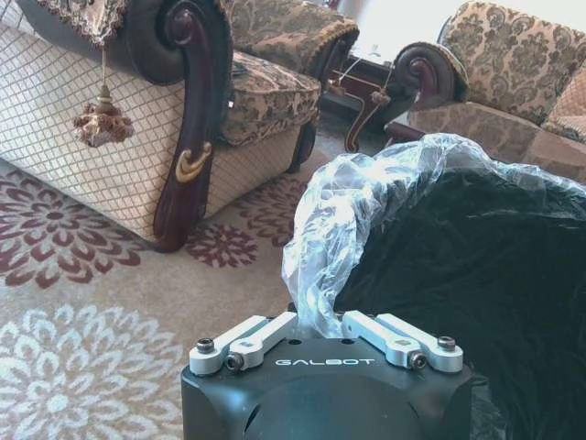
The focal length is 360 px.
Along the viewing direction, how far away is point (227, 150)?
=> 101.6 centimeters
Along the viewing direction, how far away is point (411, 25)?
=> 243.7 centimeters
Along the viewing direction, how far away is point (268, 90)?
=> 98.1 centimeters
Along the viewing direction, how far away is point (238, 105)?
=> 91.5 centimeters
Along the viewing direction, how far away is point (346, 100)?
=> 271.4 centimeters
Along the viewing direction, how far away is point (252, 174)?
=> 124.8 centimeters
